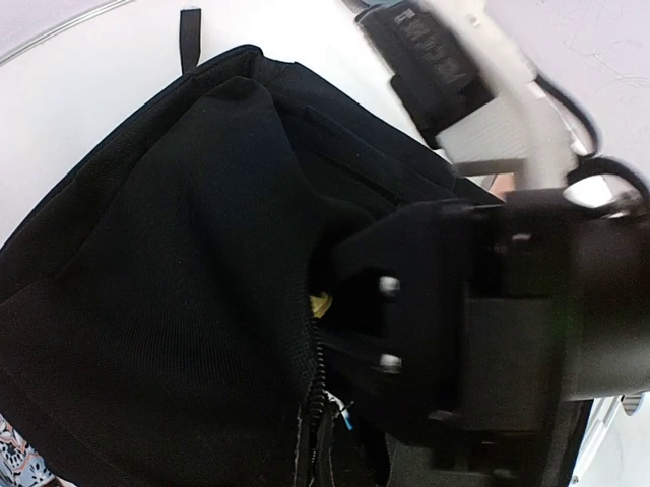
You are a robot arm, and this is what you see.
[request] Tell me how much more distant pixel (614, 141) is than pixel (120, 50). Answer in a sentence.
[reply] Pixel (614, 141) is farther by 8.3 centimetres.
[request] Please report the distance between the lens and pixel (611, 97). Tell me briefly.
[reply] Close to 36.2 centimetres.
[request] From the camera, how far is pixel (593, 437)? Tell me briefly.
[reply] Looks like 25.2 centimetres.
